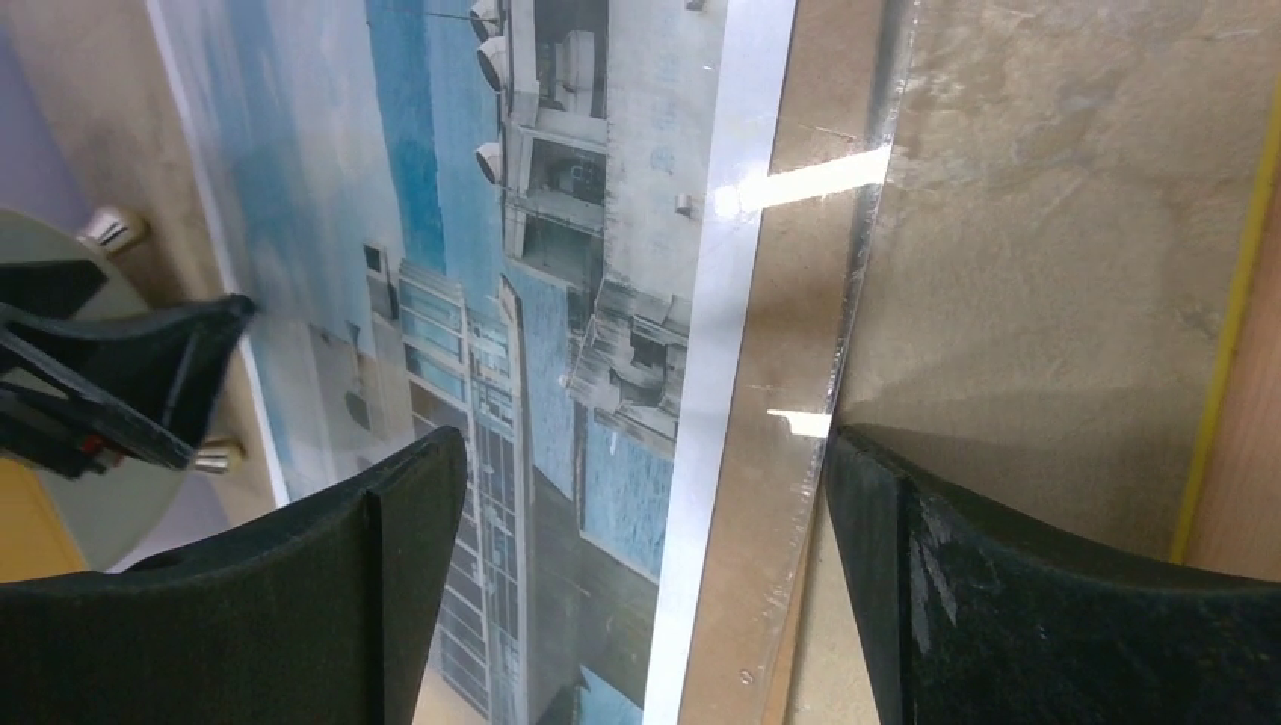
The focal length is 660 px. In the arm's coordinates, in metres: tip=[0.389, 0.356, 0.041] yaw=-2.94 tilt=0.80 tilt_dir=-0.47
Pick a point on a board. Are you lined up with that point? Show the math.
Board: pixel (778, 376)
Where the gripper would land, going straight down: (708, 400)
Gap right in the image: about 0.019 m
Gap up in the image: about 0.012 m
Image right, in the arm's axes = (cos(yaw), sin(yaw)) = (cos(-2.94), sin(-2.94)) = (-0.980, -0.200)
Image up, in the arm's axes = (-sin(yaw), cos(yaw)) = (0.200, -0.980)
Move = gap right * image right + gap up * image up = 0.019 * (-0.980, -0.200) + 0.012 * (0.200, -0.980) = (-0.016, -0.016) m
Target = tip + move = (0.389, 0.356) + (-0.016, -0.016) = (0.373, 0.340) m
Distance to move = sqrt((-0.016)^2 + (-0.016)^2) = 0.023 m
Lined up (within 0.02 m)? 0.023 >= 0.02, so no
